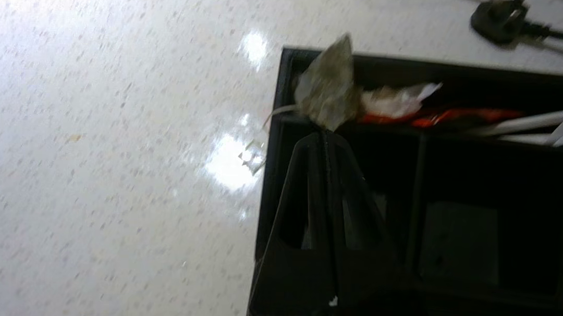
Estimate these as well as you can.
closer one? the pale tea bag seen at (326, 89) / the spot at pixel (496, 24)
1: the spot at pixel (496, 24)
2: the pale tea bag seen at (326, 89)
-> 2
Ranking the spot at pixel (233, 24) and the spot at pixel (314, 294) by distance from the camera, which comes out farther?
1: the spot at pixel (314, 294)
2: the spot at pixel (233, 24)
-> 2
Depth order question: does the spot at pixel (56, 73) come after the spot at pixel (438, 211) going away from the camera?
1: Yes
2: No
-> 1
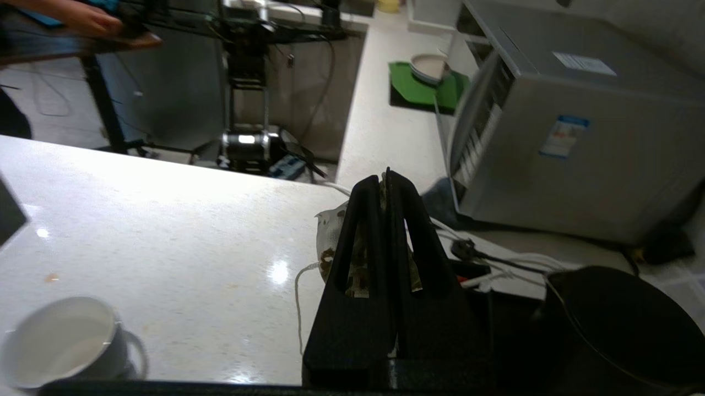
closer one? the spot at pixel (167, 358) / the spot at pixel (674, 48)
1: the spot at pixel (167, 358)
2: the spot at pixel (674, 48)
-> 1
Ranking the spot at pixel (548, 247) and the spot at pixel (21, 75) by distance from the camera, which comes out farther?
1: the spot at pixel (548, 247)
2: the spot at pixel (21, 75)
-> 2
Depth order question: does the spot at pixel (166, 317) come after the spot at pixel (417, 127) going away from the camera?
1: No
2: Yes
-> 1
